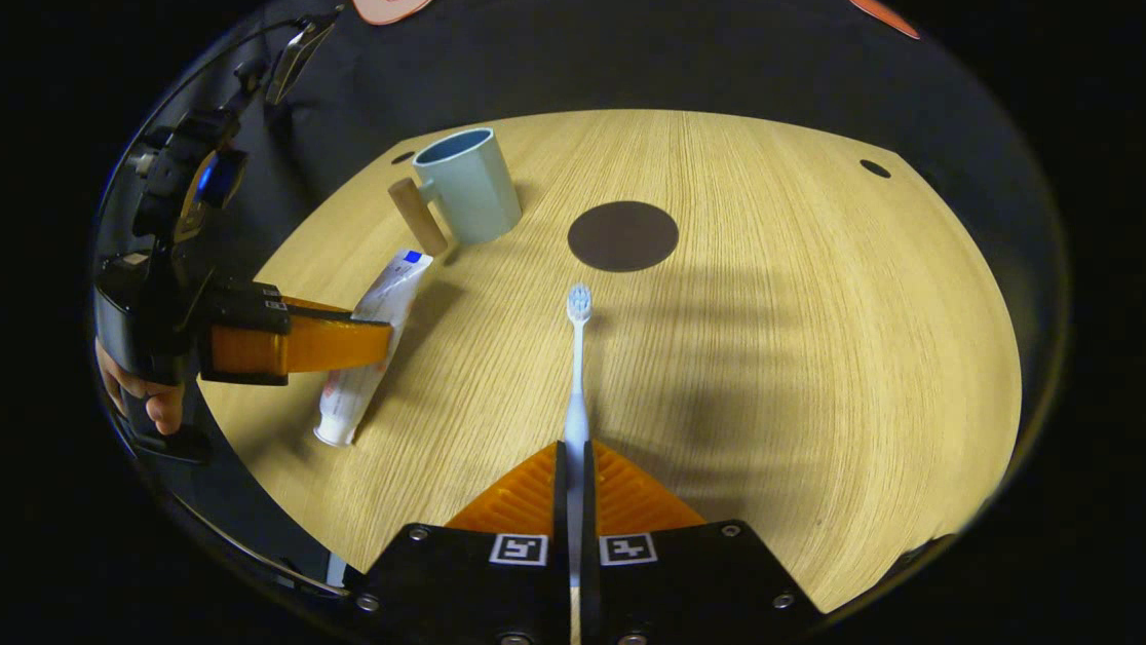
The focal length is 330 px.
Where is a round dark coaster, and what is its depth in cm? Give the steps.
Pixel: (623, 236)
Opposite edges: (567, 236), (679, 236)
Size in pixels = 679 - 567 = 112 px
Physical size: about 9.7 cm
Distance = focal length * physical size / size in pixels = 330 * 9.7 / 112 = 28.6 cm
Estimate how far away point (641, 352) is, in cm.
20.1
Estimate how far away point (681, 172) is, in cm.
33.0
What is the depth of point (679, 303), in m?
0.219
